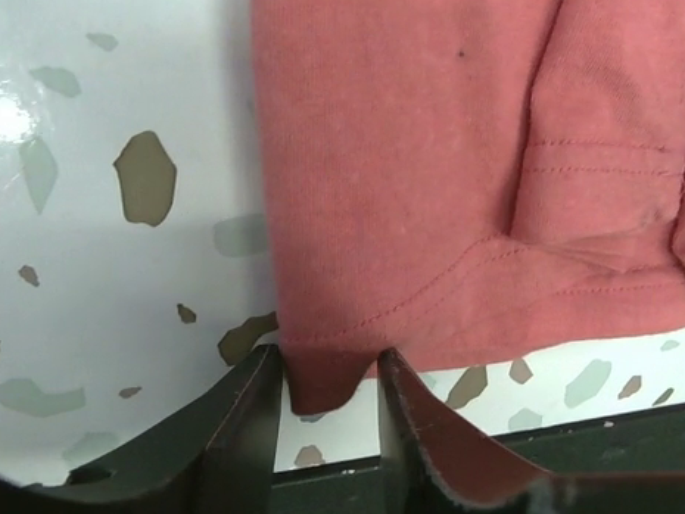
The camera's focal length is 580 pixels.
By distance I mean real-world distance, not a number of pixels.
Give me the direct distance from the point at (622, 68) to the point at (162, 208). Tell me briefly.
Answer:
Looks like 10.8 centimeters.
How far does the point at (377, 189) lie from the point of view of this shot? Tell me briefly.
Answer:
Maybe 12.8 centimeters.
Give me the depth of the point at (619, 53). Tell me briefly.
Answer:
It's 12.7 centimeters away.
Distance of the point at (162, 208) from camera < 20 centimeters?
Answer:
yep
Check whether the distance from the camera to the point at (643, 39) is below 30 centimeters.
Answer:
yep
